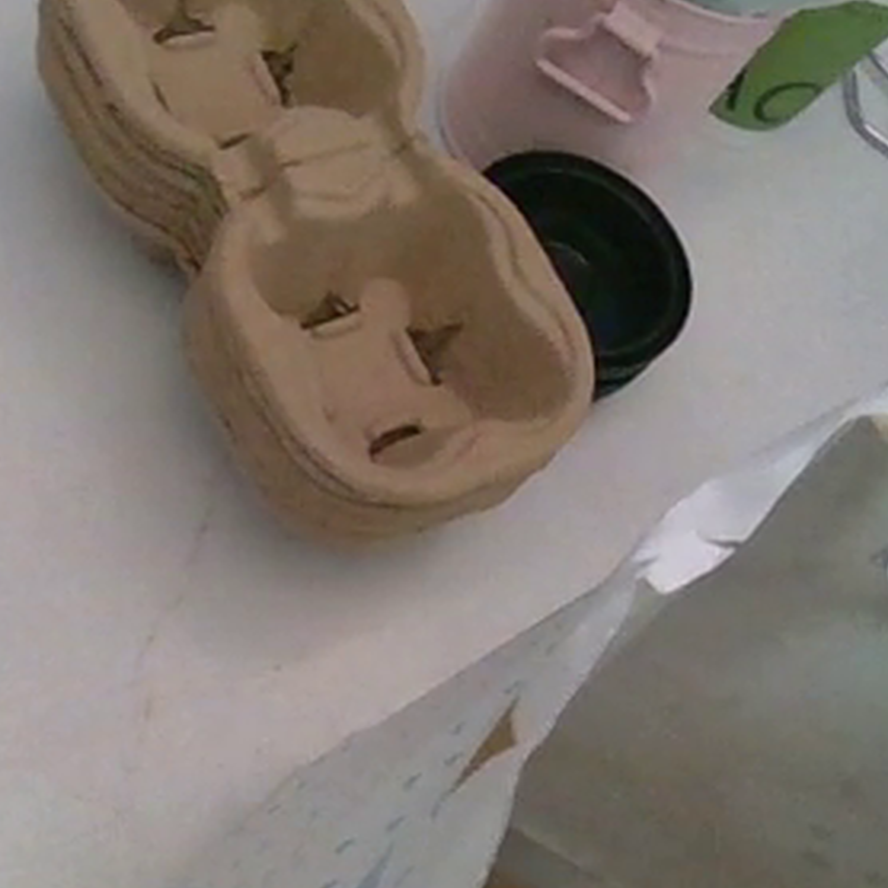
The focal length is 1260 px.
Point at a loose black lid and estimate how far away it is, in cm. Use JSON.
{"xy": [592, 269], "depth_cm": 46.5}
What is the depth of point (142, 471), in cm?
40.5
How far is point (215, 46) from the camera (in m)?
0.416
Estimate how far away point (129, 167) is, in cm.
37.1
